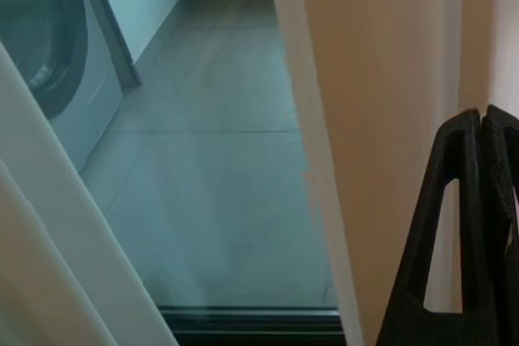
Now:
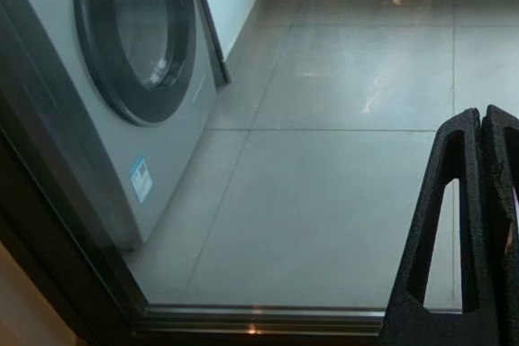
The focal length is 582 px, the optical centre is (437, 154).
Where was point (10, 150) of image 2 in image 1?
out of view
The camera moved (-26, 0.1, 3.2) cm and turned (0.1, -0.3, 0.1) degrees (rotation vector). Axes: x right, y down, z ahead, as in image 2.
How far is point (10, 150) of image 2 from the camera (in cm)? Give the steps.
Match in image 1: out of view, so can't triangulate
Estimated depth ≈ 79.7 cm
